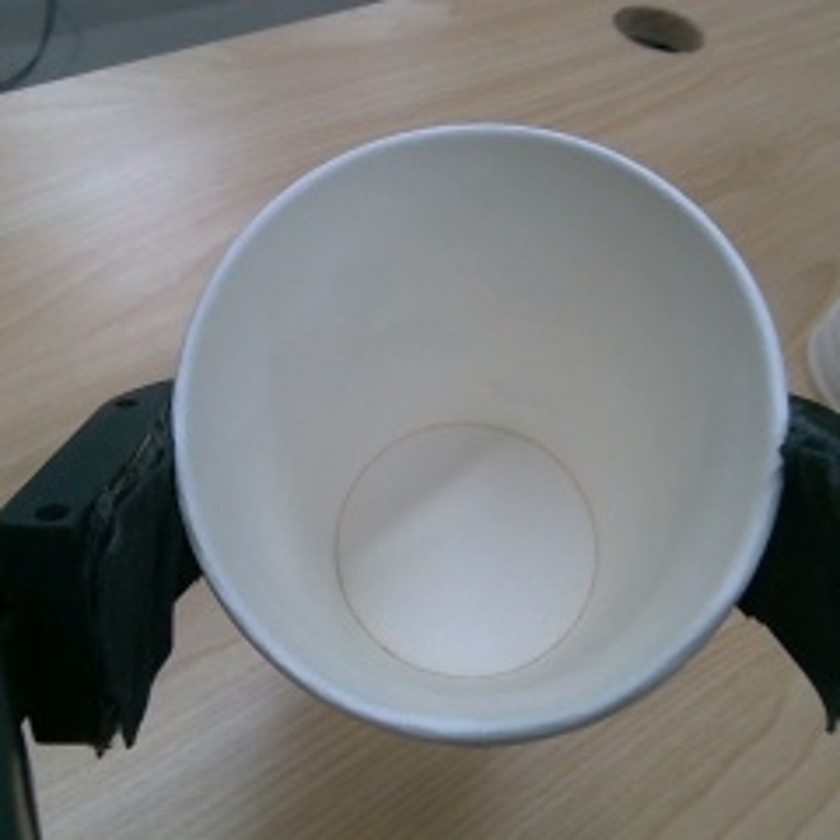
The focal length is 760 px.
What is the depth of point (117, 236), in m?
0.27
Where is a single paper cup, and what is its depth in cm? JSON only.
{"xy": [477, 435], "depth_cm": 14.9}
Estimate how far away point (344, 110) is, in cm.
32.6
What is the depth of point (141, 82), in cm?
32.3
